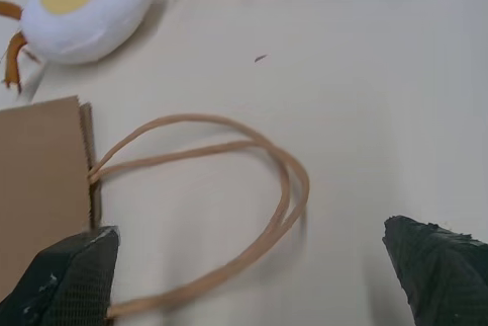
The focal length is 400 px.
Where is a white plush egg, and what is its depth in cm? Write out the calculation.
Pixel: (87, 11)
Opposite edges: (21, 26), (151, 1)
Span in the image = √((151 − 21)² + (26 − 1)²) = 132 px
Real span ≈ 8.0 cm
Depth = focal length × real span ÷ span in the image = 400 × 8.0 ÷ 132 = 24.2 cm
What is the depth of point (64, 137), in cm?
20.8
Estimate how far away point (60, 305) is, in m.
0.07
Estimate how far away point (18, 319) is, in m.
0.06
